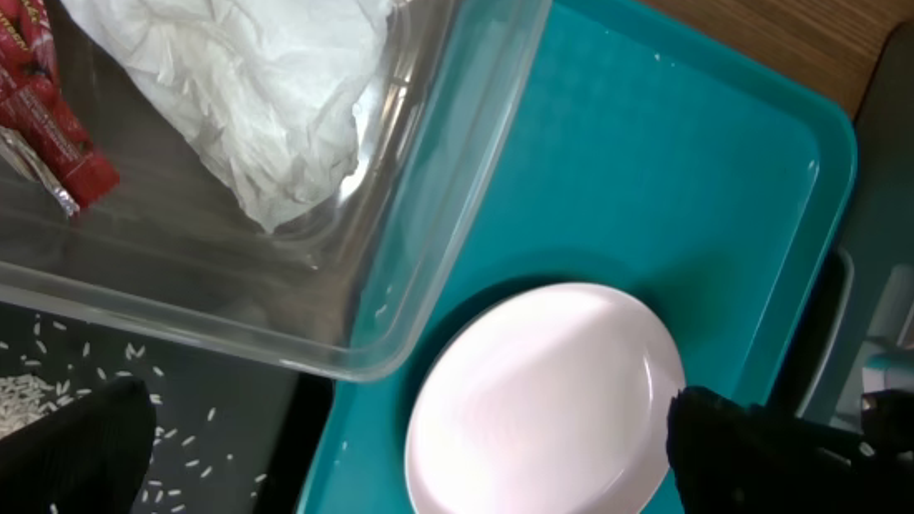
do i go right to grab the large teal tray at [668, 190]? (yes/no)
yes
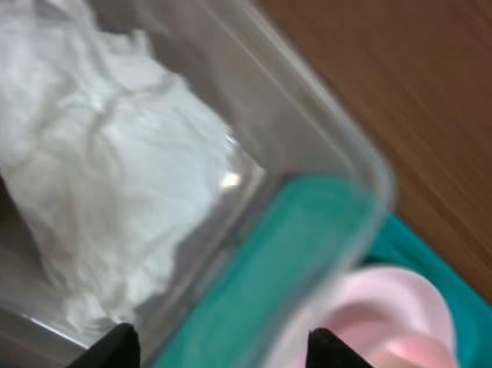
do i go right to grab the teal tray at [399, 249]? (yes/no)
yes
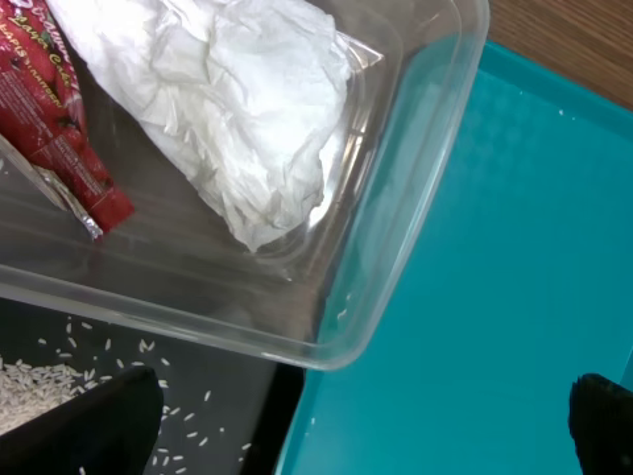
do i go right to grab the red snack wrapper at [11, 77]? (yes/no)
no
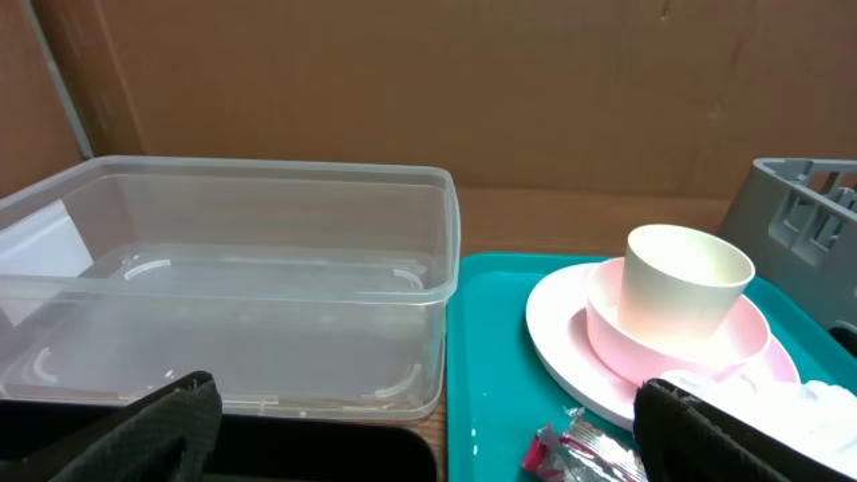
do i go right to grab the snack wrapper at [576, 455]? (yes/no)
yes
